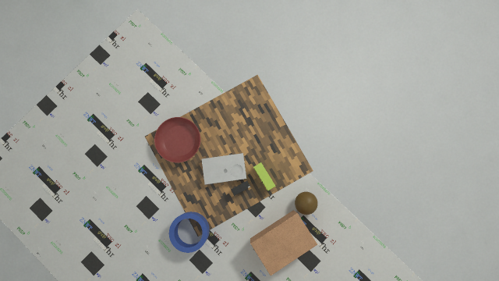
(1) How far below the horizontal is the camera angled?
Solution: 84°.
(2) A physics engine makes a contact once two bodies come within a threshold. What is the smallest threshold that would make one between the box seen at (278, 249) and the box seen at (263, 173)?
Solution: 8.6 centimeters.
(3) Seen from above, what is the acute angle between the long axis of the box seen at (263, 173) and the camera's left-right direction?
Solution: 59°.
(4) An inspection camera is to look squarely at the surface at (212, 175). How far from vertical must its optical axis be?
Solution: 0°.
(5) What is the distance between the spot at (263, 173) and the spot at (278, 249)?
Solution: 20.2 centimeters.
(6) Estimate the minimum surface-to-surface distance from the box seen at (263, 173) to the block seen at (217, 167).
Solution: 2.3 centimeters.
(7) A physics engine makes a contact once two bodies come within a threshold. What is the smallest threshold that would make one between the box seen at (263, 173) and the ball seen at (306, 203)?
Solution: 6.5 centimeters.
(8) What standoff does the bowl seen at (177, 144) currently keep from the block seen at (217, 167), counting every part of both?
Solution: 2.2 centimeters.
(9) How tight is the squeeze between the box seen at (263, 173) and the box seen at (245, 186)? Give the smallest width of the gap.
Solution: 3.4 centimeters.
